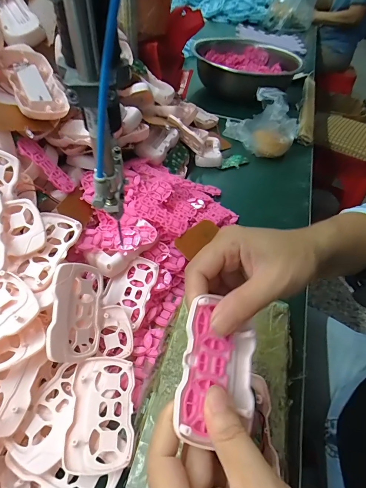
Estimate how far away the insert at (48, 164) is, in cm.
34.3
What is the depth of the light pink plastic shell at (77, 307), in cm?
27.8
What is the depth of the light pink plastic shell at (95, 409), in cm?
25.4
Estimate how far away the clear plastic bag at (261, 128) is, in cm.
59.4
